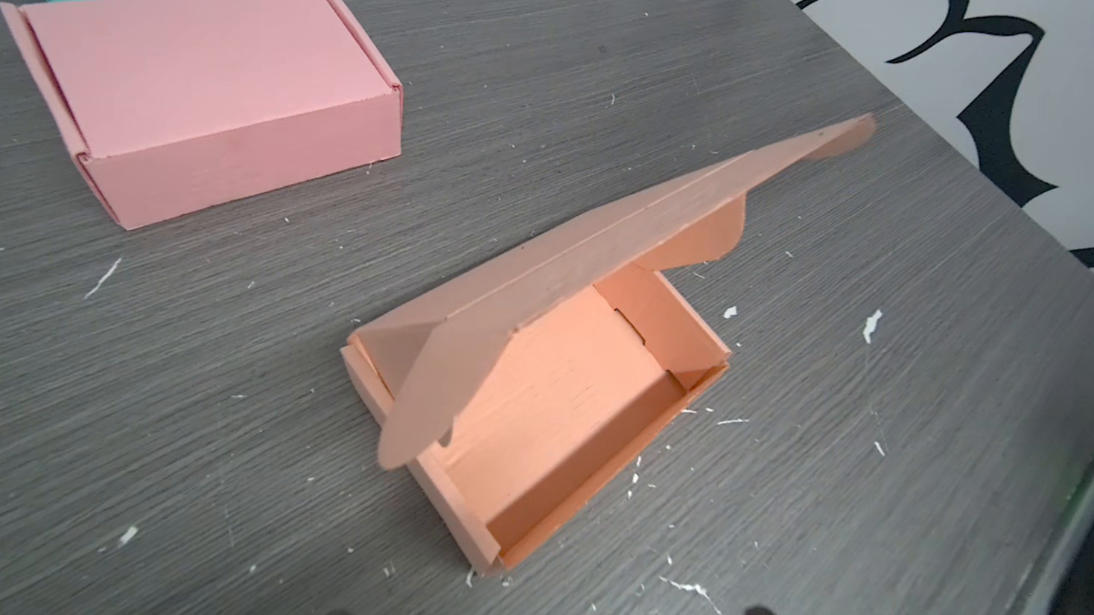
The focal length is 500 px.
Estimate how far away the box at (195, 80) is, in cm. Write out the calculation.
Real size ≈ 15.4 cm
Edges: (55, 119), (364, 34)
Size in the image = √((364 - 55)² + (119 - 34)²) = 320 px
Depth = focal length × real size / size in the image = 500 × 15.4 / 320 = 24.1 cm
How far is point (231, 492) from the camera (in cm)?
20.6
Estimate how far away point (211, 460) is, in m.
0.210
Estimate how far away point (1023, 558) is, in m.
0.288
